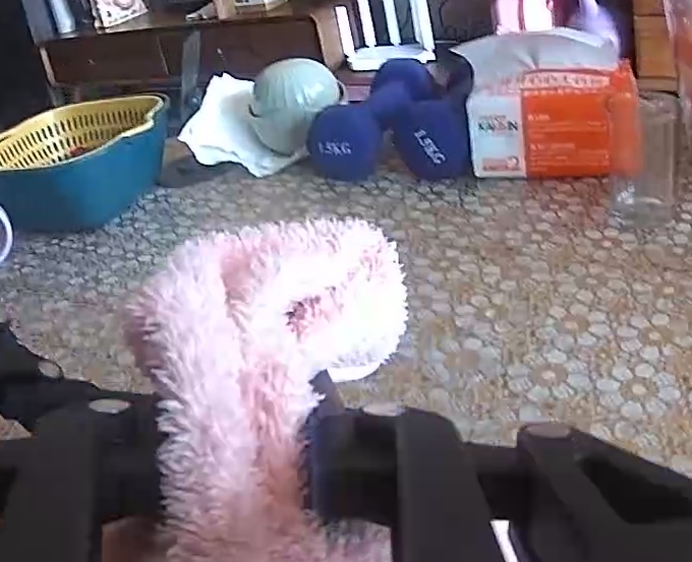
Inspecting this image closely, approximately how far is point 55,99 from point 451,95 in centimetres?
228.4

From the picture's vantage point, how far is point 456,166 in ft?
1.904

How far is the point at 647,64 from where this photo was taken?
158.7 centimetres

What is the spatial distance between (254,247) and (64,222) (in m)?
0.529

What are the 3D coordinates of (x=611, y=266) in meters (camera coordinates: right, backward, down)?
(0.165, -0.451, -0.006)

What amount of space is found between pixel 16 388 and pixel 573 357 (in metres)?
0.279

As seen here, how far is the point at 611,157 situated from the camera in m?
0.500

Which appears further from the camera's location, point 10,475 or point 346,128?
point 346,128

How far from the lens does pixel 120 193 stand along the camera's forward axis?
62.6 centimetres

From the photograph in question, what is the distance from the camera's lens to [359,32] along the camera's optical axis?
6.707 ft

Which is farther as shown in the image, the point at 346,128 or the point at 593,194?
the point at 346,128

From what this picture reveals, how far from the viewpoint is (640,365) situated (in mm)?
368

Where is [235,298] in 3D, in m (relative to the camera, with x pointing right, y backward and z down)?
(-0.018, -0.122, 0.003)

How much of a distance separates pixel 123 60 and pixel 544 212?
2.104 meters

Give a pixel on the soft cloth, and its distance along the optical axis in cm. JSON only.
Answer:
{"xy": [266, 319], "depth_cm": 11.9}

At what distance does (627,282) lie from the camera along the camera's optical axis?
433mm

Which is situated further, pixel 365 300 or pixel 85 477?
pixel 365 300

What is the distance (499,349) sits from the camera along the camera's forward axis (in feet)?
1.322
